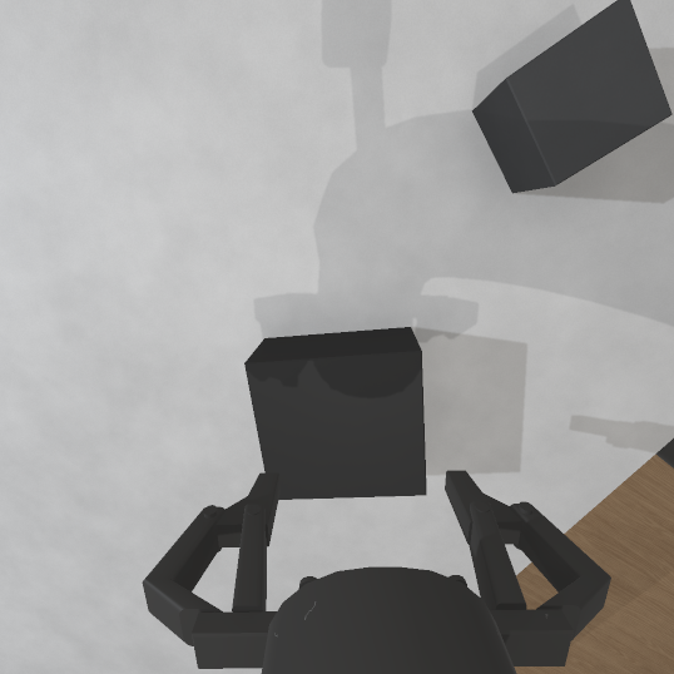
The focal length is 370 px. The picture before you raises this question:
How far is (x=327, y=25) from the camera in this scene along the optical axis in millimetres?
195

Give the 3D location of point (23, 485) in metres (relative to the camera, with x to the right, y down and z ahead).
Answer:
(-0.265, 0.126, 0.306)

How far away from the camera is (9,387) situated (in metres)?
0.277

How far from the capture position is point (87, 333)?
25.9cm

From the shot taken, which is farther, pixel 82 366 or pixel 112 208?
pixel 82 366

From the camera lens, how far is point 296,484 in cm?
23.0

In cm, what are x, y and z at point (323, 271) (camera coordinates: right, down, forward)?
(-0.9, -4.2, 23.5)

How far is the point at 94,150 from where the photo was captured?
221 millimetres

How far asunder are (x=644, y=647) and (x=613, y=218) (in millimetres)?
1674

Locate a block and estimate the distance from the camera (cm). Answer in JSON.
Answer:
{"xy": [574, 102], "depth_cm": 15.6}

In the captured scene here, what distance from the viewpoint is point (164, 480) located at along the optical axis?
295 mm

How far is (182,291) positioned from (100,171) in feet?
0.282

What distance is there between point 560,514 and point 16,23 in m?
0.474

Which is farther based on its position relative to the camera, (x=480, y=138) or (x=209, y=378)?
(x=209, y=378)

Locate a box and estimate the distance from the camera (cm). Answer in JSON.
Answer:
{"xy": [341, 414], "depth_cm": 21.2}

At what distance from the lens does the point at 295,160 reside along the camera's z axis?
21.6cm

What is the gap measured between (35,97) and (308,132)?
16.4 centimetres

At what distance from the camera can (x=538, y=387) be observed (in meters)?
0.250
